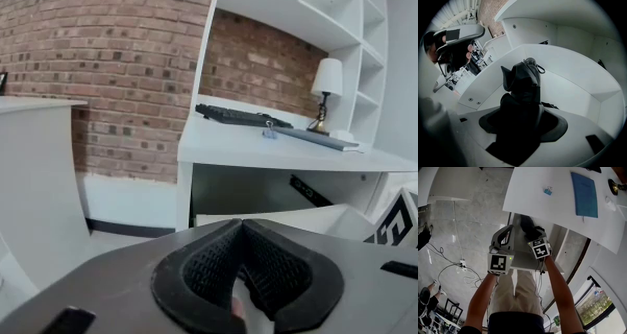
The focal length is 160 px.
[request] Find the distance between the lamp at x=324, y=80 and the camera.
A. 32 in
B. 21 in
[reply] B
[request] Not the pixel distance, the real one: how far is the spot at x=180, y=115 from the lamp at x=324, y=80?
A. 28 in
B. 43 in
[reply] A
[request] Does the spot at x=262, y=272 appear closer to the camera than the spot at x=193, y=112 in this picture?
A. No
B. Yes
[reply] B
[request] Which one's nearer, the spot at x=220, y=27 or the spot at x=303, y=101?
A. the spot at x=303, y=101
B. the spot at x=220, y=27
[reply] B
[request] Would you say the spot at x=256, y=49 sits under 61 in away from the camera?
A. Yes
B. No
[reply] A
[request] need distance the spot at x=193, y=112 to the spot at x=256, y=49
A. 22 in
B. 94 in
C. 45 in
[reply] A
[request] What is the depth value of the spot at x=180, y=115?
A. 121 in
B. 15 in
C. 30 in
D. 60 in
[reply] C
